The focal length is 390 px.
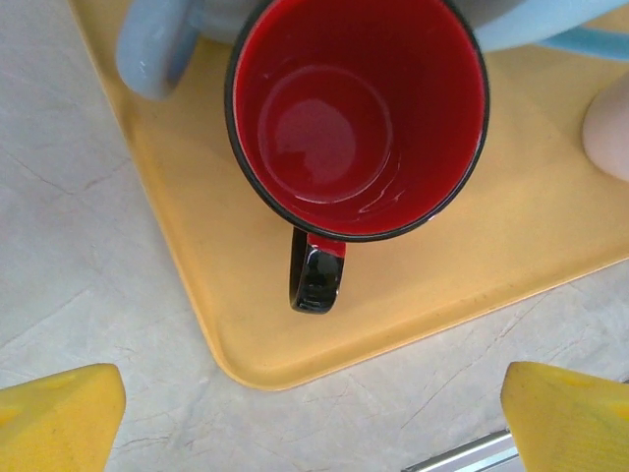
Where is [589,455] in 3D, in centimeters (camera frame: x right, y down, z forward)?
(4.8, 3.8, 6.6)

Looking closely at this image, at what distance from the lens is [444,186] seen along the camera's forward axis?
5.44 inches

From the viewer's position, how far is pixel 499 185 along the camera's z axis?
0.223m

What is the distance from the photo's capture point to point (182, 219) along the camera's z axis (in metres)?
0.204

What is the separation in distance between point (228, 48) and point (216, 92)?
0.075 feet

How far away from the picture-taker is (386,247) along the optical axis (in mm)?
221

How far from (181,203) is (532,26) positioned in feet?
0.586

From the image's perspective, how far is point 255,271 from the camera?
0.700ft

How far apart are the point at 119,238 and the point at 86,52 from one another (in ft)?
0.309

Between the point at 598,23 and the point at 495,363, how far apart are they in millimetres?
207

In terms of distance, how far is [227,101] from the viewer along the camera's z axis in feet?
0.392

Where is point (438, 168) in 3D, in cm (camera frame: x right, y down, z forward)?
(5.0, -2.7, 14.9)

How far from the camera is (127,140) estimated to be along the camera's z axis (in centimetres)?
18.9

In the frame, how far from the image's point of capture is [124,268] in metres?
0.208

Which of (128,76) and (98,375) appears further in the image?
(128,76)

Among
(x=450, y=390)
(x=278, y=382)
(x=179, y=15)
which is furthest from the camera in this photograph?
(x=450, y=390)

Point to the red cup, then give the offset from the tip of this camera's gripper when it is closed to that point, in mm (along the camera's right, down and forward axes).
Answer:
[359,112], offset (25, -100, 107)

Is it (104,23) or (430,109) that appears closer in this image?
(430,109)
